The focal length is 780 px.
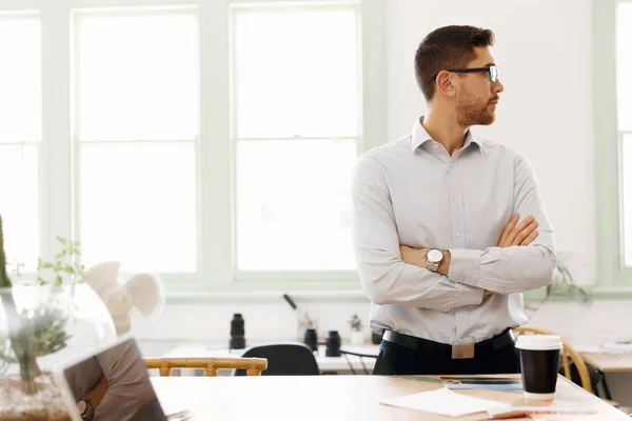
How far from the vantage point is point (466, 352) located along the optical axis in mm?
2283

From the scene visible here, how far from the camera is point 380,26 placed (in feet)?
15.8

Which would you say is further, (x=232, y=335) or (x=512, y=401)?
(x=232, y=335)

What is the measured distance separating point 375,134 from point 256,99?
812mm

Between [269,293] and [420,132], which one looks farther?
[269,293]

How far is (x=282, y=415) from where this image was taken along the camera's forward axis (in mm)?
1629

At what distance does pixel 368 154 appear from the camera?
260 centimetres

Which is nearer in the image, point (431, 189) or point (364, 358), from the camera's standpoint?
point (431, 189)

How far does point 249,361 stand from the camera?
2322mm

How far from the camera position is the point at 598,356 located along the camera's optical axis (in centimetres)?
412

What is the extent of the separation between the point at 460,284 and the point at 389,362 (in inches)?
12.6

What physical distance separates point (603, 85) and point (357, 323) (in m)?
2.08

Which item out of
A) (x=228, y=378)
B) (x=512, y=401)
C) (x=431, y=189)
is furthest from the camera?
(x=431, y=189)

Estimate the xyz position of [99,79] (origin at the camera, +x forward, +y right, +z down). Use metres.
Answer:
(5.07, -1.41, -0.86)

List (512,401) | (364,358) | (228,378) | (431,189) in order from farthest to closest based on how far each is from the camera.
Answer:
(364,358) → (431,189) → (228,378) → (512,401)

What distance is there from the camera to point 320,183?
4.98 meters

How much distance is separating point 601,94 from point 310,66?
182cm

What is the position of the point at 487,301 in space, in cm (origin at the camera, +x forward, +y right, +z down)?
(240, 53, 28)

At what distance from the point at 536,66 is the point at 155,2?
2.43m

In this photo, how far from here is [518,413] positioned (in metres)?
1.56

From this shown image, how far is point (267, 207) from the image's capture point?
196 inches

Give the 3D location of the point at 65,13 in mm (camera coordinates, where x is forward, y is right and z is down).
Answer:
(4969, -1603, -1265)

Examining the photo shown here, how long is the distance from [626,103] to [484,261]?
118 inches
